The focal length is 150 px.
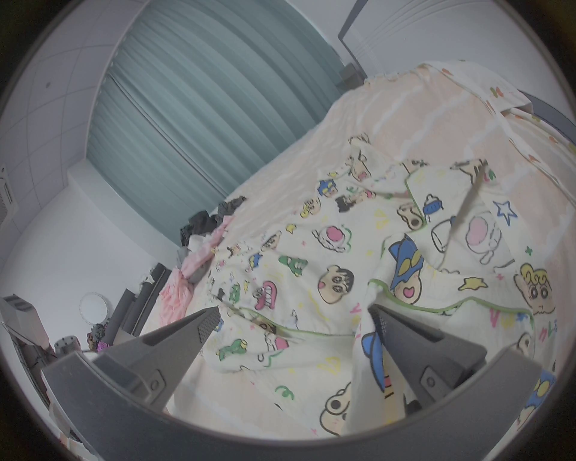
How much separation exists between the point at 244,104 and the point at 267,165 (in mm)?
661

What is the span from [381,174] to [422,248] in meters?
0.116

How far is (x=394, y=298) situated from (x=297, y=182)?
39.4 centimetres

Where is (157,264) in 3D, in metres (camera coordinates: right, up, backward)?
(-2.143, -0.551, -2.054)

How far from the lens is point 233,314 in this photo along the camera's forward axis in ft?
0.728

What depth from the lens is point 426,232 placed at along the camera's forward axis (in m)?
0.108

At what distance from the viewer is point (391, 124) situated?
0.621ft

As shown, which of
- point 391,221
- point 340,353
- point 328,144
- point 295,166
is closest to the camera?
point 340,353

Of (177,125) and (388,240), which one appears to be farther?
(177,125)

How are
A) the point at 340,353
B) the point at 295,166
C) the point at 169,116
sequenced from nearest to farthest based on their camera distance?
1. the point at 340,353
2. the point at 295,166
3. the point at 169,116

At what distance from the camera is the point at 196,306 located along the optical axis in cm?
37.2

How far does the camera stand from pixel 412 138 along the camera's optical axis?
0.161 metres

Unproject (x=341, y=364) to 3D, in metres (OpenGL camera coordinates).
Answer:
(0.042, -0.104, -0.094)

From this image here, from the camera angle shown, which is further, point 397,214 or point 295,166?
point 295,166

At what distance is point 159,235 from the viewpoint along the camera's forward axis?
7.260 ft

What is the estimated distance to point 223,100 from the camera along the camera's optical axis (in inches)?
42.17

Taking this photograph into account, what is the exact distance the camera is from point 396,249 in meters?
0.113

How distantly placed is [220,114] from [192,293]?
1494mm

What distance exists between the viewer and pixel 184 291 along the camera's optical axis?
43.3cm

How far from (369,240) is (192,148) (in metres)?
1.834

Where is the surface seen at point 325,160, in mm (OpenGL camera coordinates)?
(100, 188, -388)

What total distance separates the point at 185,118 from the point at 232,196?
3.230 ft

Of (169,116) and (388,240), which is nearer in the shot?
(388,240)
